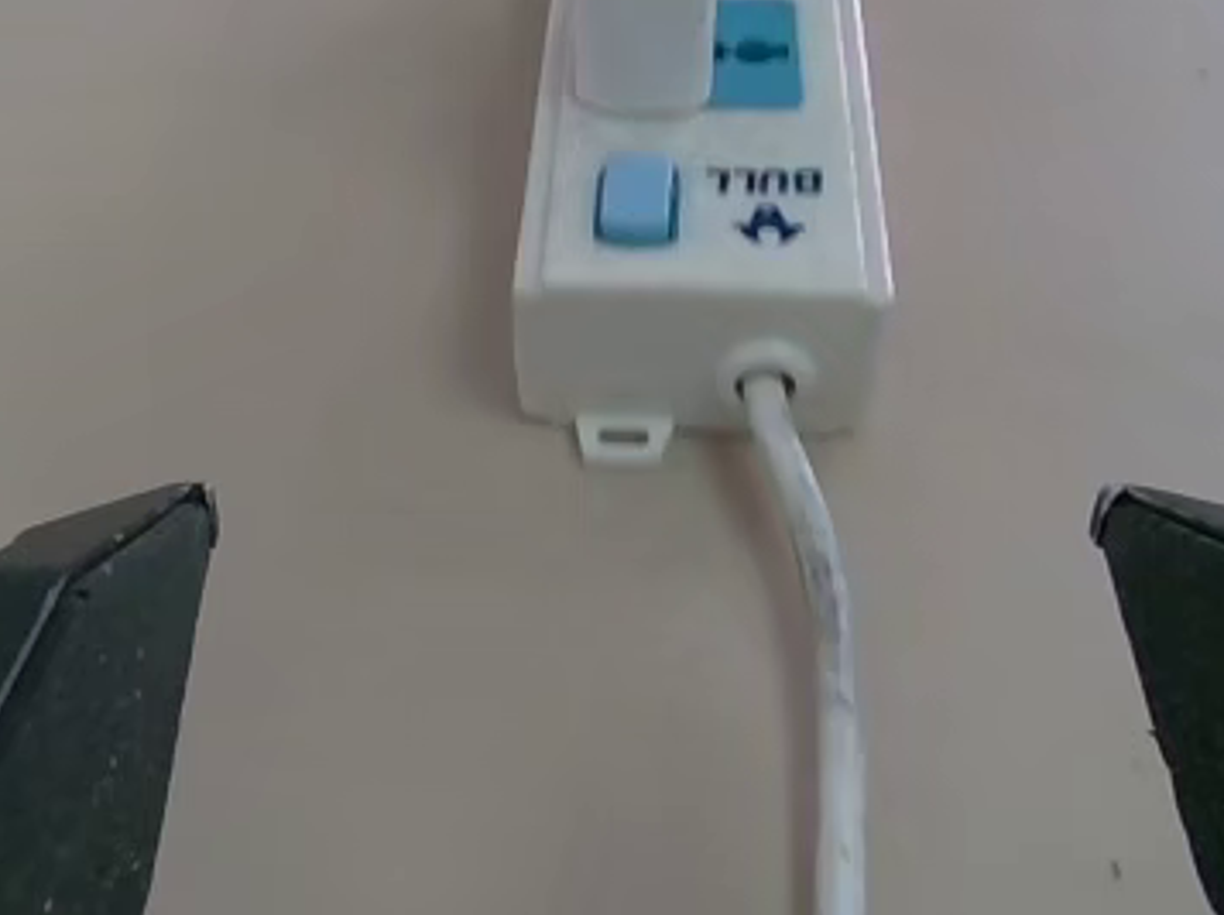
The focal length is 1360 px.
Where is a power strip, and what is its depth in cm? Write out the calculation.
Pixel: (704, 245)
Edges: (540, 106), (869, 106)
Span in the image = 869 - 540 = 329 px
Real span ≈ 5.2 cm
Distance from the camera = focal length · real span / span in the image = 1360 · 5.2 / 329 = 21.5 cm
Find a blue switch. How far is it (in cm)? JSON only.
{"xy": [636, 203], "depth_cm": 19.9}
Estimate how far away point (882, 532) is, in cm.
21.0
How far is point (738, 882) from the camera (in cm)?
17.3
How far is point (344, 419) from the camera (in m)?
0.227
